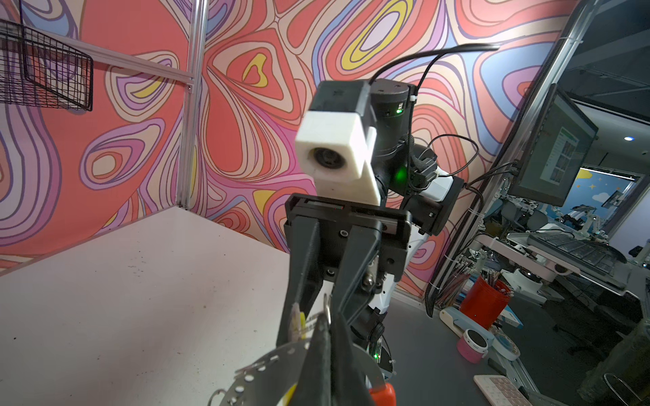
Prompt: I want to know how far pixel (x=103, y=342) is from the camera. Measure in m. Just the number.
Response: 0.426

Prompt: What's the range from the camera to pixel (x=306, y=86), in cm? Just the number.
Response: 72.6

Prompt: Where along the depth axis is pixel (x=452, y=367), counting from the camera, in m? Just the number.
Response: 0.616

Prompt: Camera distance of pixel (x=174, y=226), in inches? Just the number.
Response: 30.7

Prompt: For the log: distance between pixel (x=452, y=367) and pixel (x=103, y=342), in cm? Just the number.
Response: 80.2

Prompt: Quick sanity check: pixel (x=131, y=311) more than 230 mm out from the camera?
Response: Yes

